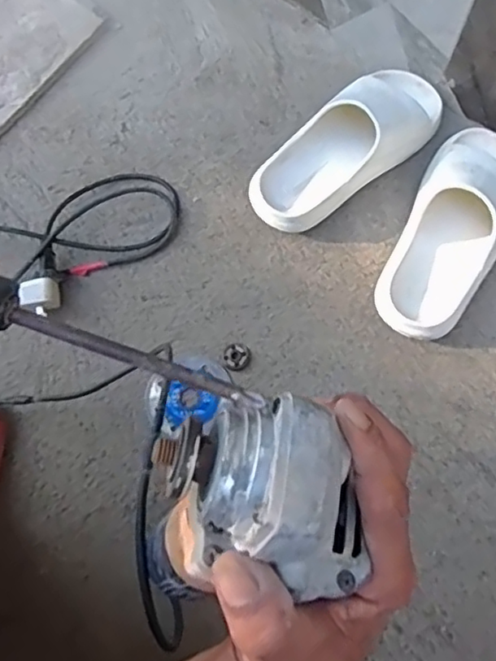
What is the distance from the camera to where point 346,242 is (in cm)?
66.9

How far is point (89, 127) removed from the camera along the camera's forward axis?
0.72 m

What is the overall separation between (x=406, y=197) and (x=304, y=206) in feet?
0.43

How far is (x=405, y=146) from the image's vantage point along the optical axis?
2.112 feet

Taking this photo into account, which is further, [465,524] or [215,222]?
[215,222]

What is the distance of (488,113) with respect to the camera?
0.65m

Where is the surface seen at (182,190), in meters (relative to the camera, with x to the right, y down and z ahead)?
(-0.077, -0.170, 0.693)

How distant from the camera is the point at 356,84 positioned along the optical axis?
0.66 meters

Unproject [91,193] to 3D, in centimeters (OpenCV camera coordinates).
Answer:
(-18.2, -16.5, 68.7)

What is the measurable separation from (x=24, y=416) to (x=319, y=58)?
54.6 cm

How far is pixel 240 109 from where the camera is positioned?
2.334ft

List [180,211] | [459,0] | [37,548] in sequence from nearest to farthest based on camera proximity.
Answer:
[459,0] < [37,548] < [180,211]

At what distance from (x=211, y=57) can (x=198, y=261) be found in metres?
0.28

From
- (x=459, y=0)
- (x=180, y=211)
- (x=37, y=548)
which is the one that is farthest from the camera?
(x=180, y=211)

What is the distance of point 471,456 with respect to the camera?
0.61m

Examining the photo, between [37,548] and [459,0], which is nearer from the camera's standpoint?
[459,0]

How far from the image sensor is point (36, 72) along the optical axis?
2.368ft

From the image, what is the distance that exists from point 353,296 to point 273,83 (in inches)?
11.55

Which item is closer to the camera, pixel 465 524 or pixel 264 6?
pixel 465 524

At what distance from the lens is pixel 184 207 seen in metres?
0.69

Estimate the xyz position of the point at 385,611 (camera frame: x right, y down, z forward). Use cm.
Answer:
(5.6, 11.1, 25.4)

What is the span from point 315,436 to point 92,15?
29.03 inches

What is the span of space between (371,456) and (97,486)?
0.45m
